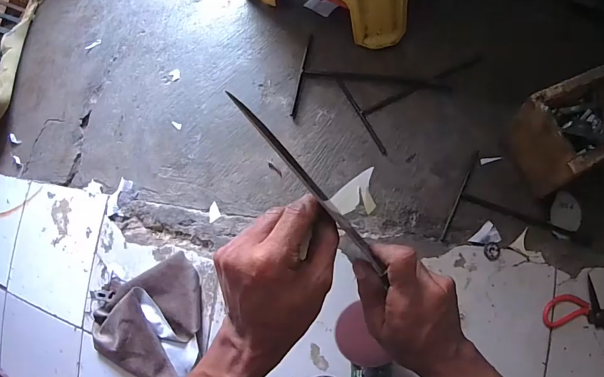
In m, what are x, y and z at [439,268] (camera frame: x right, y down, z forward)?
(0.228, 0.135, 0.602)

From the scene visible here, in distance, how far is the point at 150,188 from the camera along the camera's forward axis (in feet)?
2.466

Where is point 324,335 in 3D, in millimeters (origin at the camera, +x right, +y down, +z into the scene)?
(34, 244, 603)

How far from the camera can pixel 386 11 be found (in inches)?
25.86

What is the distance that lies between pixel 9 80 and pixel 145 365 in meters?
0.885

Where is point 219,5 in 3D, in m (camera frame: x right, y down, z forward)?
(-0.212, -0.455, 0.866)

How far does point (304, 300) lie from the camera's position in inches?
10.88

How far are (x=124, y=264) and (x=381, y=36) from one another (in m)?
0.678

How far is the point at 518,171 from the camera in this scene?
0.622 m

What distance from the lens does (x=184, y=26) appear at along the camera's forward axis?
0.862m

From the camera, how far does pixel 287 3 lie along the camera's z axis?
0.830m

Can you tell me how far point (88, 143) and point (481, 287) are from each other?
2.930 ft

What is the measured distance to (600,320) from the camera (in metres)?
0.506

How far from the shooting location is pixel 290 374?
58.7 cm

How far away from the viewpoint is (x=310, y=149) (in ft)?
2.300
